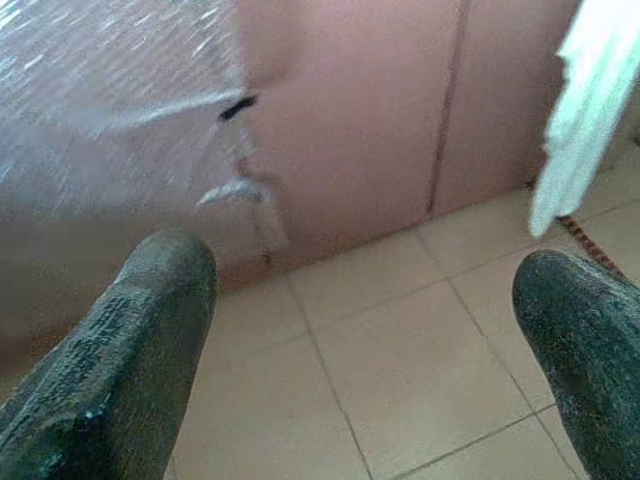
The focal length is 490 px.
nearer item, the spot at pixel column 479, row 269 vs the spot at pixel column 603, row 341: the spot at pixel column 603, row 341
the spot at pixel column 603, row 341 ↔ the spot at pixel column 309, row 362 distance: 33.2 inches
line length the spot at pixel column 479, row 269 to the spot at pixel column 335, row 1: 23.0 inches
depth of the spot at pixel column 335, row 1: 22.8 inches
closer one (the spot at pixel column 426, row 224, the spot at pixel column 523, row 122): the spot at pixel column 523, row 122
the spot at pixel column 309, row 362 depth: 34.8 inches
